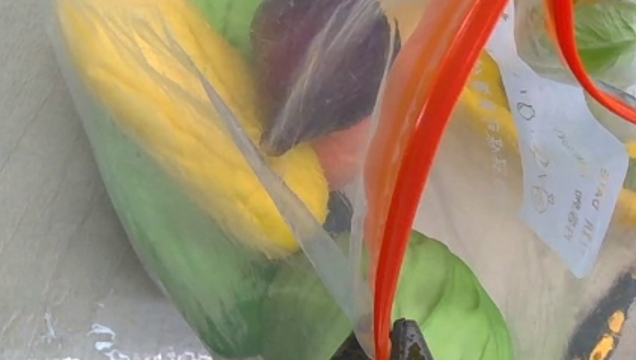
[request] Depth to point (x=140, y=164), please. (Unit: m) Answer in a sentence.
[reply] Seen from the camera, point (x=140, y=164) lies at a depth of 0.237 m.
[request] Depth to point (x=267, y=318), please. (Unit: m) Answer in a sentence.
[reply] Seen from the camera, point (x=267, y=318) lies at a depth of 0.240 m.
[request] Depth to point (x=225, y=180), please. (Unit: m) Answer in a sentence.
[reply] Seen from the camera, point (x=225, y=180) lies at a depth of 0.232 m.
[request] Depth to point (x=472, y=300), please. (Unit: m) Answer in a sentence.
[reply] Seen from the camera, point (x=472, y=300) lies at a depth of 0.223 m.
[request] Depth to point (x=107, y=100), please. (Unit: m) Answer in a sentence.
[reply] Seen from the camera, point (x=107, y=100) lies at a depth of 0.229 m.
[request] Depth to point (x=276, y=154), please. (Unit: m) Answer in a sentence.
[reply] Seen from the camera, point (x=276, y=154) lies at a depth of 0.235 m.
